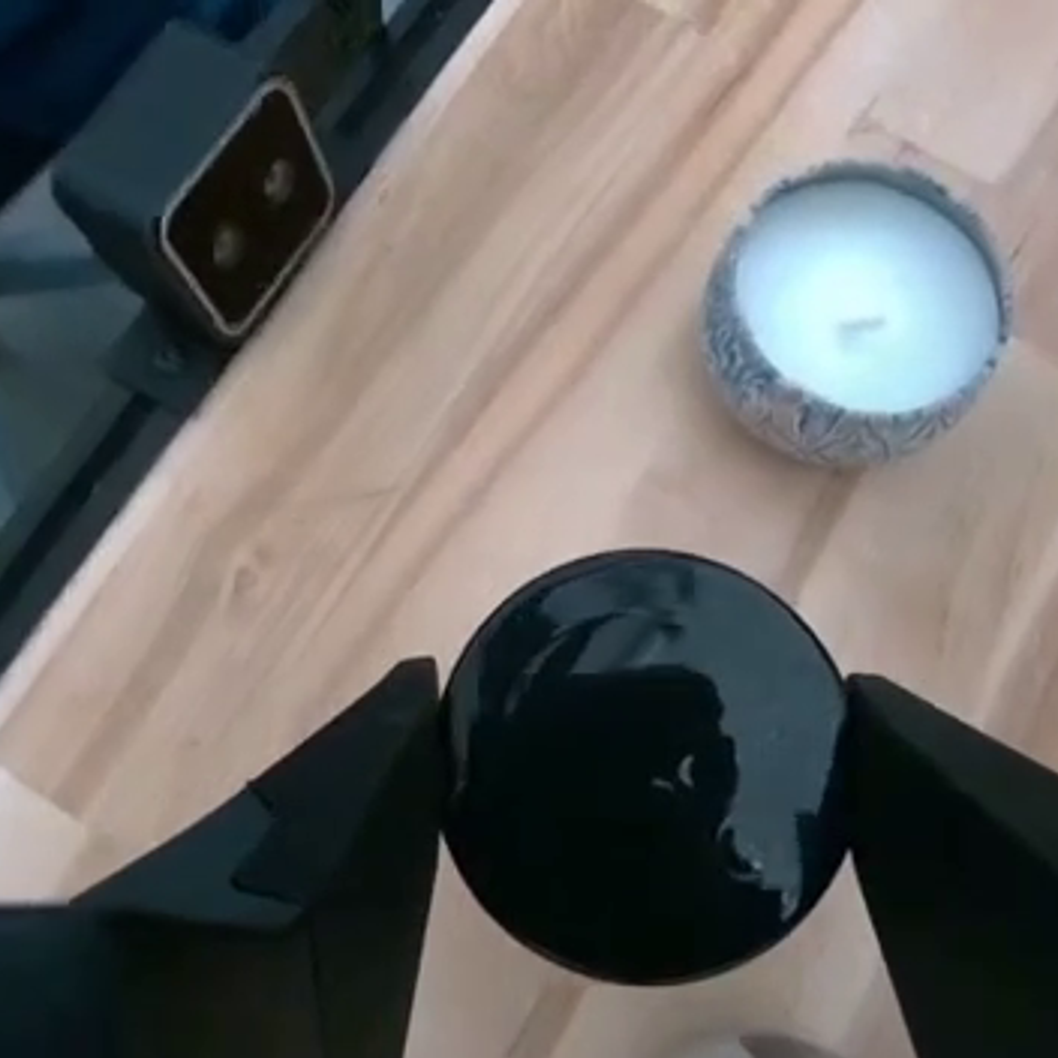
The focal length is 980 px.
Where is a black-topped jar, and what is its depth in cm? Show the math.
Pixel: (647, 686)
Endpoints: (646, 551), (646, 984)
Apparent size = 984 − 551 = 433 px
True size ≈ 4.3 cm
Distance from the camera = focal length × true size ÷ apparent size = 980 × 4.3 ÷ 433 = 9.7 cm
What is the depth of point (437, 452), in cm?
22.5
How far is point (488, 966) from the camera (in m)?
0.20
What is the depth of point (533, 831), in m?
0.10
